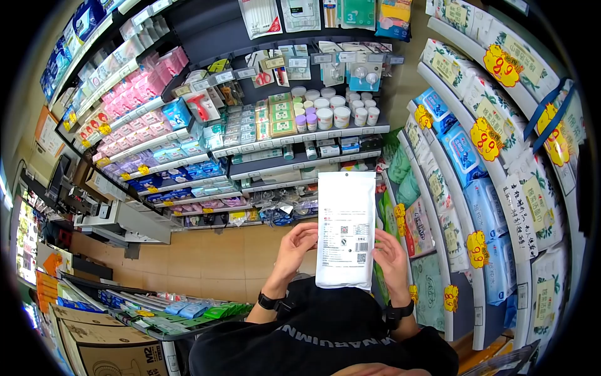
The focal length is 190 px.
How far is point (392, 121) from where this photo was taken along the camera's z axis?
1.05 m

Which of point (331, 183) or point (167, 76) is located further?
point (167, 76)

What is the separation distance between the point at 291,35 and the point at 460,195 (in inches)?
33.23

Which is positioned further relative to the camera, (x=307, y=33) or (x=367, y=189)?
(x=307, y=33)

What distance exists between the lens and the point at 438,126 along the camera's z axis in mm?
479

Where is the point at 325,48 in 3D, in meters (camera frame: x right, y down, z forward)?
(0.114, -0.553, 0.622)

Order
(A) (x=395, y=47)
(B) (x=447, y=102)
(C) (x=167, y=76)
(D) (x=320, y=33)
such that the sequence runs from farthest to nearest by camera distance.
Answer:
(A) (x=395, y=47) → (D) (x=320, y=33) → (C) (x=167, y=76) → (B) (x=447, y=102)

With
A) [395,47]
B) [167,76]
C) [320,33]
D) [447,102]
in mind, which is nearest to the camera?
[447,102]

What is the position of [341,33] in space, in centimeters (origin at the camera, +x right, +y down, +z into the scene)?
(19.2, -66.1, 62.5)

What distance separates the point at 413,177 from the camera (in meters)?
0.73

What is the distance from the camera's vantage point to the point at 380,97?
1099mm

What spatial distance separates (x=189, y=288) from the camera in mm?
1536

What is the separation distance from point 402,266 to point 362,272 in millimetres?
94

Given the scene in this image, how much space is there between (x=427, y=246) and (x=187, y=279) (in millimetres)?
2025

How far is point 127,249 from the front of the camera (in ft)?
5.53

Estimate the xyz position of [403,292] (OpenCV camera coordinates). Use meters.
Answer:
(0.240, 0.235, 0.338)

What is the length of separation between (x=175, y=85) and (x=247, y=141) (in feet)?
1.45

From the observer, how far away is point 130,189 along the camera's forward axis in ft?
3.62

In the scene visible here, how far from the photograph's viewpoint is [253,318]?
1.320 ft

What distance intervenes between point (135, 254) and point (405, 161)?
2.81 meters

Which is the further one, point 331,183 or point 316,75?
point 316,75

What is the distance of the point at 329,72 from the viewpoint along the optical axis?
717 mm

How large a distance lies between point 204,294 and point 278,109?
1742mm
